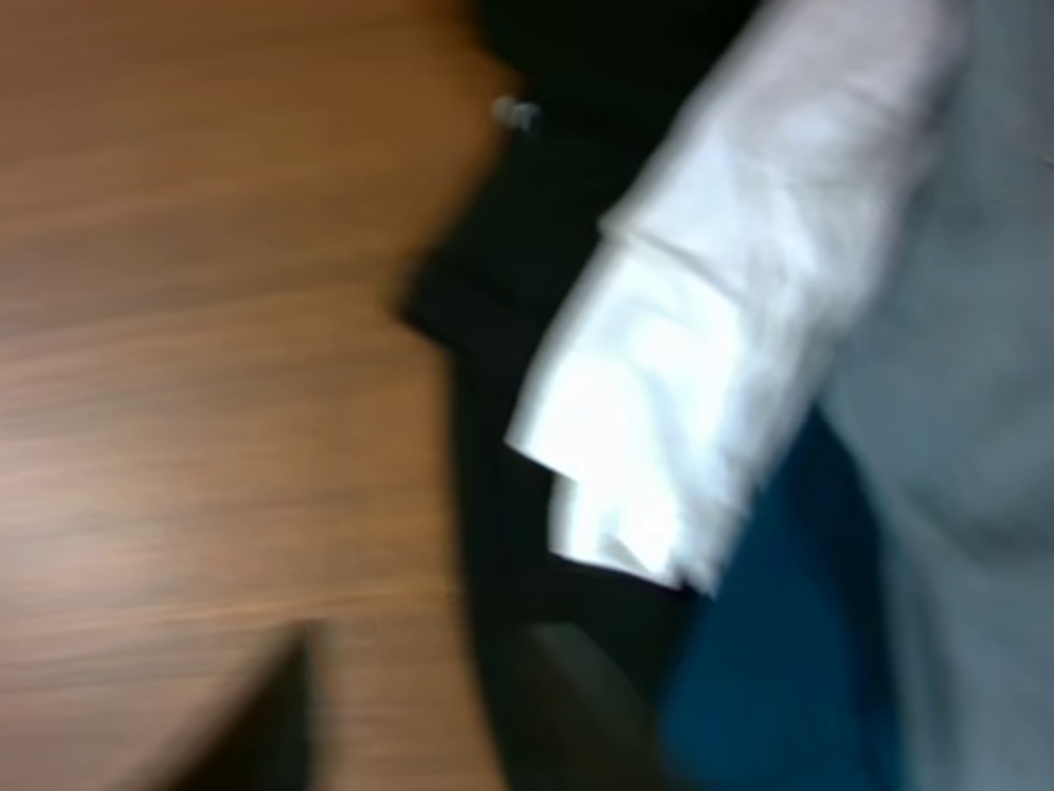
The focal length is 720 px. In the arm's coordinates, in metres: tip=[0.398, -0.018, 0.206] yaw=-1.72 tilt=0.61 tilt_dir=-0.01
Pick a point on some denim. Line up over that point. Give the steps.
Denim: pixel (1026, 396)
Going straight down, the gripper lands at: (486, 564)
Error right in the picture ≈ 0.204 m
Error up in the picture ≈ 0.065 m
Picture right, in the arm's axes = (cos(yaw), sin(yaw)) = (cos(-1.72), sin(-1.72)) = (-0.149, -0.989)
Picture up, in the arm's axes = (-sin(yaw), cos(yaw)) = (0.989, -0.149)
Move = error right · picture right + error up · picture up = 0.204 · (-0.149, -0.989) + 0.065 · (0.989, -0.149) = (0.034, -0.211) m
Target = tip + move = (0.398, -0.018) + (0.034, -0.211) = (0.432, -0.229) m
Distance to move = √(0.034² + (-0.211)²) = 0.214 m
Lined up before the move (within 0.02 m)? 0.214 ≥ 0.02, so no
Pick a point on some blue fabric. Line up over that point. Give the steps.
Blue fabric: pixel (774, 662)
Going straight down, the gripper lands at: (486, 564)
Error right in the picture ≈ 0.111 m
Error up in the picture ≈ -0.035 m
Picture right, in the arm's axes = (cos(yaw), sin(yaw)) = (cos(-1.72), sin(-1.72)) = (-0.149, -0.989)
Picture up, in the arm's axes = (-sin(yaw), cos(yaw)) = (0.989, -0.149)
Move = error right · picture right + error up · picture up = 0.111 · (-0.149, -0.989) + (-0.035) · (0.989, -0.149) = (-0.051, -0.105) m
Target = tip + move = (0.398, -0.018) + (-0.051, -0.105) = (0.347, -0.123) m
Distance to move = √((-0.051)² + (-0.105)²) = 0.117 m
Lined up before the move (within 0.02 m)? 0.117 ≥ 0.02, so no
